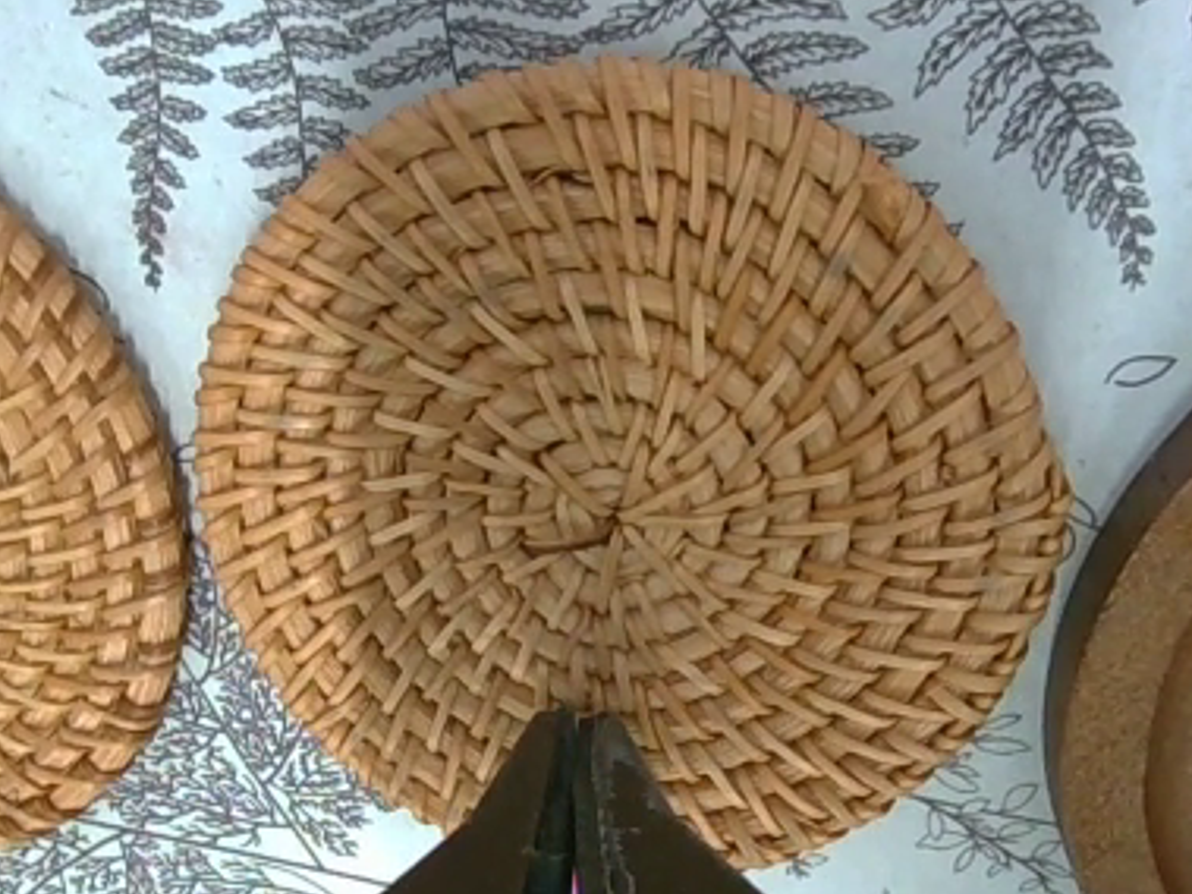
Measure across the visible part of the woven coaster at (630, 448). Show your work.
Real size ≈ 9.8 cm
Opposite edges: (199, 396), (1069, 514)
Size in pixels = √((1069 - 199)² + (514 - 396)²) = 878 px
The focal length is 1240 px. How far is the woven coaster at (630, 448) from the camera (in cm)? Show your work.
Distance from the camera = focal length · real size / size in pixels = 1240 · 9.8 / 878 = 13.8 cm
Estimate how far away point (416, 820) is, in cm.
16.8
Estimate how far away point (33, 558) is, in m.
0.153
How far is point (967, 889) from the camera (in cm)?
15.9
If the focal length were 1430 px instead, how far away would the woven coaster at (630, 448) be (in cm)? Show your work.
Distance from the camera = focal length · real size / size in pixels = 1430 · 9.8 / 878 = 16.0 cm
